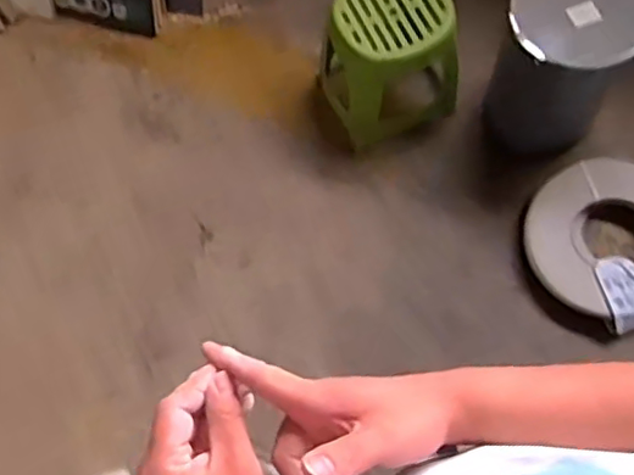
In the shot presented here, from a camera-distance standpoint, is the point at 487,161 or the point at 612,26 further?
the point at 487,161

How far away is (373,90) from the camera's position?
1625mm

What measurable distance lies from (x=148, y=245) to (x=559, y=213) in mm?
977

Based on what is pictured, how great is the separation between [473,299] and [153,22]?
1139 millimetres

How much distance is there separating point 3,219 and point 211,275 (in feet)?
1.739

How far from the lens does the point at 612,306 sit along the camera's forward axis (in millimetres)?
1579

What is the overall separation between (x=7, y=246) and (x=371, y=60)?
961 millimetres

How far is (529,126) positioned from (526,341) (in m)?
0.531

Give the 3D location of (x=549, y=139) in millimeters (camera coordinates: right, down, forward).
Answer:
(567, -238, 1763)

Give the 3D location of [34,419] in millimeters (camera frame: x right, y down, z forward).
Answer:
(-635, 410, 1559)

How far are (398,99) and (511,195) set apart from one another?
36.9 cm

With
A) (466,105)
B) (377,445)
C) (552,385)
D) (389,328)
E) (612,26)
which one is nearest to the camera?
(377,445)

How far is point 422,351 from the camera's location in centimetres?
164.7

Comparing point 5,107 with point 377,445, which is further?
point 5,107

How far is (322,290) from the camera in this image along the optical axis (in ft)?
5.596

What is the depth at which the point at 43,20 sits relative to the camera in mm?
1974

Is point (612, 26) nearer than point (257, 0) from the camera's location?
Yes

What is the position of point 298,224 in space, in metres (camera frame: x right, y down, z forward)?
(-0.046, -0.030, 1.713)

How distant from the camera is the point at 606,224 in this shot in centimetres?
171.0

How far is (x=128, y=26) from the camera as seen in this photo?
6.474 ft

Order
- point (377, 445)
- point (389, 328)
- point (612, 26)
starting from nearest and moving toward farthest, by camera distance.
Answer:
point (377, 445) → point (612, 26) → point (389, 328)

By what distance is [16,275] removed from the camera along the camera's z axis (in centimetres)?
165.6

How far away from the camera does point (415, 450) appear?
44.0cm
